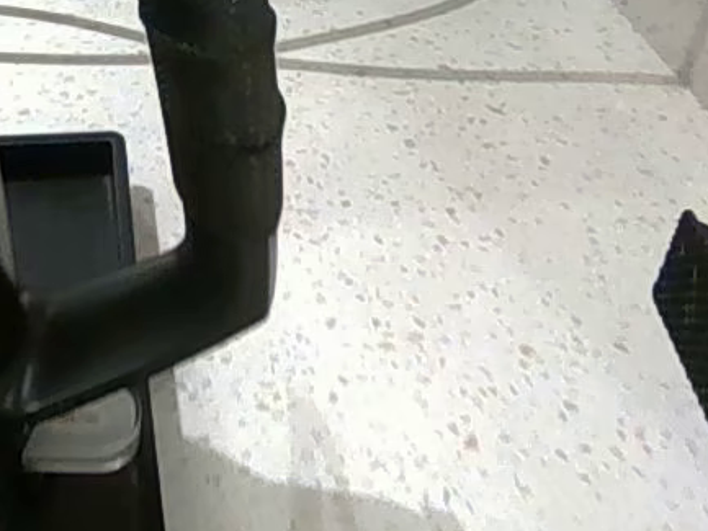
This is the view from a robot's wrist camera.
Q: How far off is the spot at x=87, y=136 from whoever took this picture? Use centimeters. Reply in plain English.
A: The distance between the lens and the spot at x=87, y=136 is 33.5 centimeters.
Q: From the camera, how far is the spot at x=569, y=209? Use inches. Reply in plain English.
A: The spot at x=569, y=209 sits 14.8 inches from the camera.
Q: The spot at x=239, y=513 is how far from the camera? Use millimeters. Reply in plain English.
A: The spot at x=239, y=513 is at a depth of 267 millimeters.
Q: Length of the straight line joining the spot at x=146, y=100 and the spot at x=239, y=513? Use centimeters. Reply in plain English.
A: Going straight from the spot at x=146, y=100 to the spot at x=239, y=513 covers 17.2 centimeters.
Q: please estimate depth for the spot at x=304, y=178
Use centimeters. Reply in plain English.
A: The spot at x=304, y=178 lies at roughly 36.6 centimeters from the camera.
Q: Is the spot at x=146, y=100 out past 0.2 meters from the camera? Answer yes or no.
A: yes
